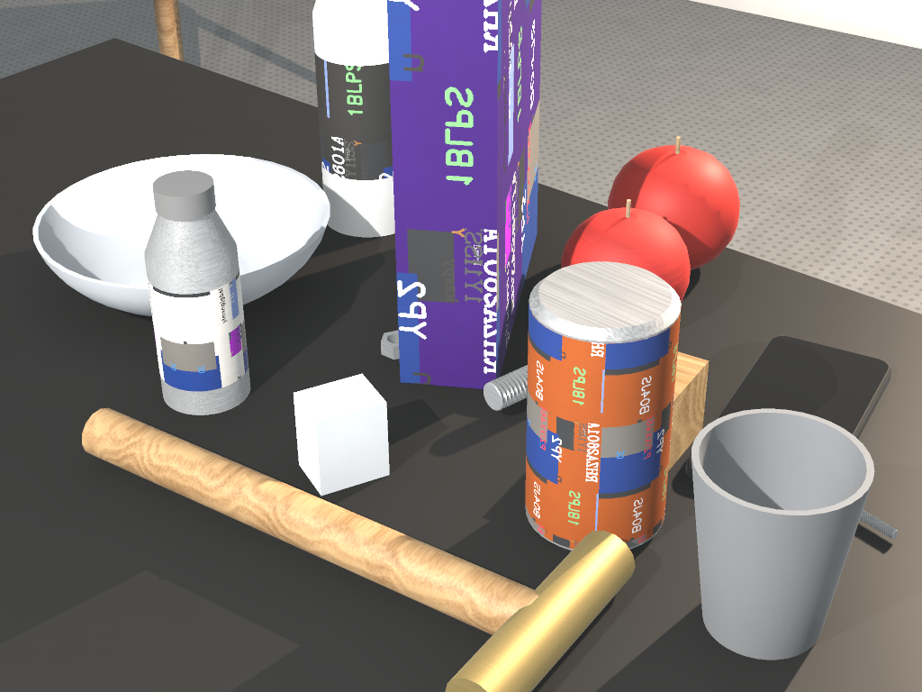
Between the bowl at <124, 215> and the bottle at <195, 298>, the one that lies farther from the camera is the bowl.
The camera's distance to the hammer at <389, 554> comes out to 0.668 metres.
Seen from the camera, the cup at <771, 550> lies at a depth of 0.603 metres.
